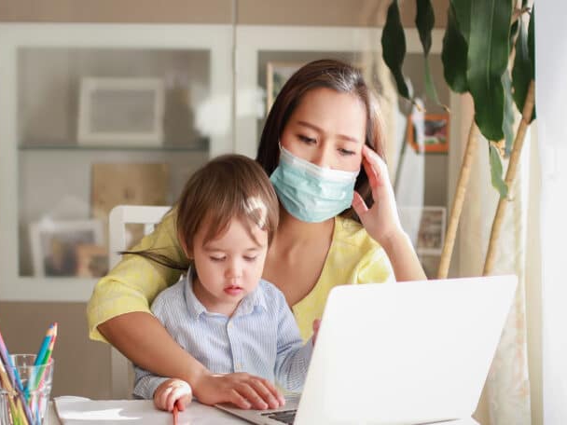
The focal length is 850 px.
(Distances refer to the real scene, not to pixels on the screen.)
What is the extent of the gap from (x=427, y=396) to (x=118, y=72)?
206cm

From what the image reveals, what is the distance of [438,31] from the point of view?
2.69 metres

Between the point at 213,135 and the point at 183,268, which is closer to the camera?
the point at 183,268

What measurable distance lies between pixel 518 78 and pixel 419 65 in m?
0.85

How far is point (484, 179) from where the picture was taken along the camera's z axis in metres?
2.40

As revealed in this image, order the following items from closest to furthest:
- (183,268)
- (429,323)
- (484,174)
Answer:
(429,323) < (183,268) < (484,174)

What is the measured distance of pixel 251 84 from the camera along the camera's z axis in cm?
272

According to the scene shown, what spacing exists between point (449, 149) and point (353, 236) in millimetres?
1264

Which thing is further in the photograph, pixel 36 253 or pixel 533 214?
pixel 36 253

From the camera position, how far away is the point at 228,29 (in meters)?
2.71

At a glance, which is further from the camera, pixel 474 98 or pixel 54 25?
pixel 54 25

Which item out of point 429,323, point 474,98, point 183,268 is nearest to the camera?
point 429,323

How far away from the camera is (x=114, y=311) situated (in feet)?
4.03

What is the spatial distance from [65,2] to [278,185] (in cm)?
153

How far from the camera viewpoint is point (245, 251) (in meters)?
1.24

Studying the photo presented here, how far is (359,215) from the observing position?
147 centimetres

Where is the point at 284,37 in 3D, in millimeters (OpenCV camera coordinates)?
(5, -556, 2705)

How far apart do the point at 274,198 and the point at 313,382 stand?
1.73ft

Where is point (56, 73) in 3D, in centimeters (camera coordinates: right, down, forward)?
(-73, -45, 276)

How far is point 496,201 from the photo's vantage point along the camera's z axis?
7.71ft

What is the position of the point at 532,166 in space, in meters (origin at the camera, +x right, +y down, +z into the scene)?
(0.63, -0.12, 2.15)

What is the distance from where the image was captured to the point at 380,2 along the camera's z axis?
2.69m

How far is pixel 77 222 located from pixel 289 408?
1.89 meters
